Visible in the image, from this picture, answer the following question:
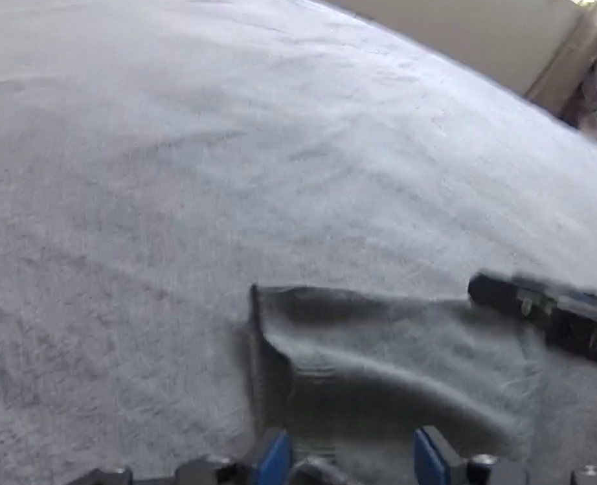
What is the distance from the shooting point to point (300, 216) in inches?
13.08

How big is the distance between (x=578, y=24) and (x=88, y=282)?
2.46 meters

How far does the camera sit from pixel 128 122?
367mm

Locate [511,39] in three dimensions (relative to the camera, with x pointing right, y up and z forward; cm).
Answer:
(99.5, 103.8, 206.3)

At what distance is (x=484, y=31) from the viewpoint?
6.843 feet

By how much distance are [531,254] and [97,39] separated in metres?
0.54

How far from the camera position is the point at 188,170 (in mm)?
334

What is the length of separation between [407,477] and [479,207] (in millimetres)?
345

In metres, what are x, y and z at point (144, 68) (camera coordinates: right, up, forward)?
(-0.163, 0.186, 0.471)

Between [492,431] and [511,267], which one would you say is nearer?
[492,431]

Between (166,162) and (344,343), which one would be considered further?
(166,162)

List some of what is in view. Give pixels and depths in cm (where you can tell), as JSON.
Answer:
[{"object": "grey cloth", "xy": [395, 366]}, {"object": "pale blue bed cover", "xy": [109, 179], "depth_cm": 29.7}]

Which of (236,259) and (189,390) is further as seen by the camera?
(236,259)

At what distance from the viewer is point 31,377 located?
0.565 feet

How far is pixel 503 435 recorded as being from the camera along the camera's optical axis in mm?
208

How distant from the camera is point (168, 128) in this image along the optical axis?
0.38 meters

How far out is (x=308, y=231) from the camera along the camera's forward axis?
321mm

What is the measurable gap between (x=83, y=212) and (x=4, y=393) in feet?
0.42
